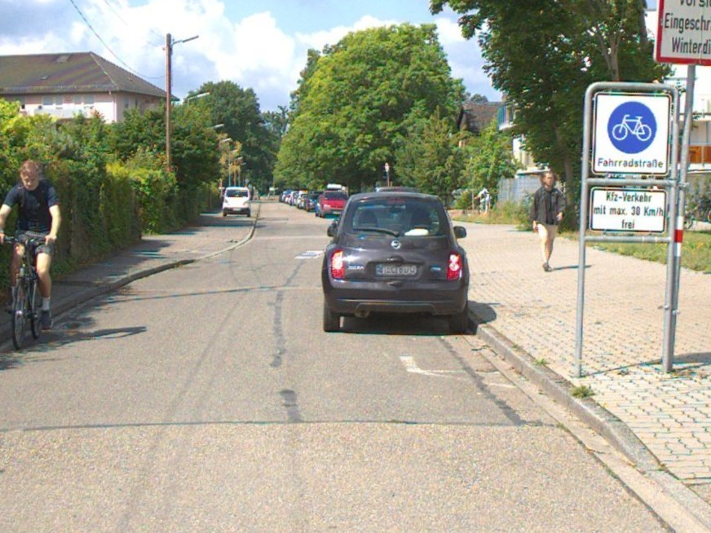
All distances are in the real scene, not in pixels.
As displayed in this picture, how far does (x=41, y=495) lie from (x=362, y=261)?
8.05 m

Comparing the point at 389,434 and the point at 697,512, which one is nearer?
the point at 697,512

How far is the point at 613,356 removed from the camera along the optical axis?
1054 centimetres

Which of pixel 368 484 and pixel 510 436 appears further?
pixel 510 436

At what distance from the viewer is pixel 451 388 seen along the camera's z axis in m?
10.1

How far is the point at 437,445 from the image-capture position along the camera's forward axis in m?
7.92

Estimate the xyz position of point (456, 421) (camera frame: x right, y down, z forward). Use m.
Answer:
(0.66, 0.97, 8.70)

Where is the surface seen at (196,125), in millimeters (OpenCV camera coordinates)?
(-7108, -5977, 58427)

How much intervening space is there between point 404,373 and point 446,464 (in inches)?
146

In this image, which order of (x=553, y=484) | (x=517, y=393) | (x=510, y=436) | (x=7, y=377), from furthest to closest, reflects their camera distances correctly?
(x=7, y=377), (x=517, y=393), (x=510, y=436), (x=553, y=484)

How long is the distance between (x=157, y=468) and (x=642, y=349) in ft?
18.1

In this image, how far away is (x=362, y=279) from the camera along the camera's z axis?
1443 cm

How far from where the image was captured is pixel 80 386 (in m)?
10.5

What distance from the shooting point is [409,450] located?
7675 mm

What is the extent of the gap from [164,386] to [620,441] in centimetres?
393

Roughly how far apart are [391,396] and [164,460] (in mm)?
2649

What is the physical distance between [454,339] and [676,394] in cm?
481

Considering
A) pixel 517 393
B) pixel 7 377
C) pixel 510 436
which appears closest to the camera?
pixel 510 436

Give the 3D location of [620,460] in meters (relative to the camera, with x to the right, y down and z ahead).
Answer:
(1.51, 1.06, 7.58)

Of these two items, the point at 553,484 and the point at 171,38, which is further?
the point at 171,38

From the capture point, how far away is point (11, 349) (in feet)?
44.1

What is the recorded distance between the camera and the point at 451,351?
41.5 feet

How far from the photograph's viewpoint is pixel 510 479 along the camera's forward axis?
7.02m
